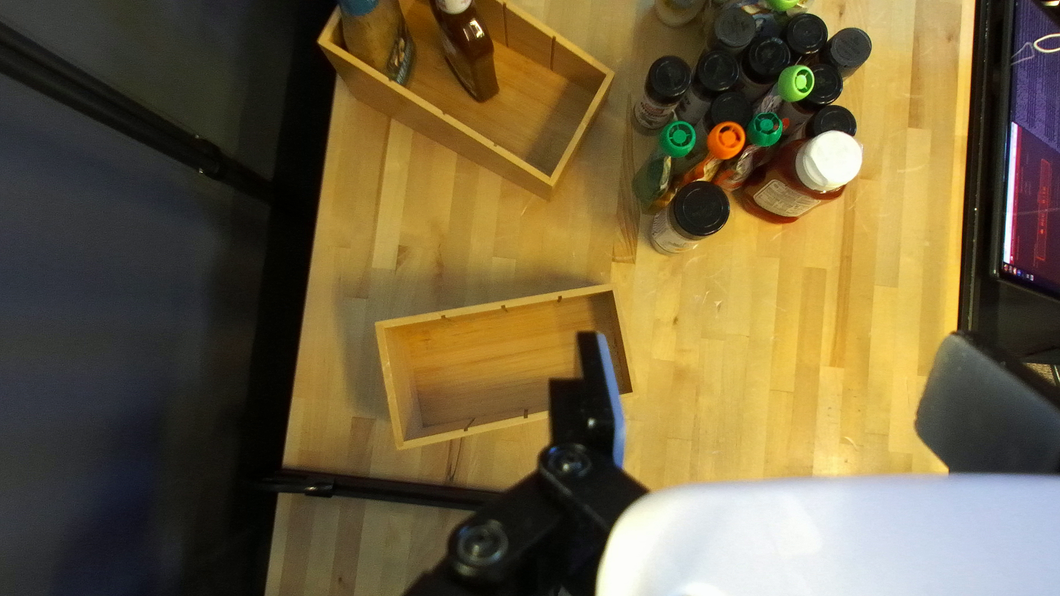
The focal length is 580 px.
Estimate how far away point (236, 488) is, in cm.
84.6
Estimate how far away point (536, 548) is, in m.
0.097
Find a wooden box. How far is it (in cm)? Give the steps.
Location: (472, 358)
Endpoints: (385, 386), (624, 345)
Apparent span = sqrt((624 - 385)**2 + (386 - 345)**2) = 242 px
Actual span ~ 26.4 cm
Depth = focal length * actual span / apparent span = 580 * 26.4 / 242 = 63.3 cm
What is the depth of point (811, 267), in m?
0.684
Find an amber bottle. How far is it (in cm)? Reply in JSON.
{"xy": [465, 36], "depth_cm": 56.6}
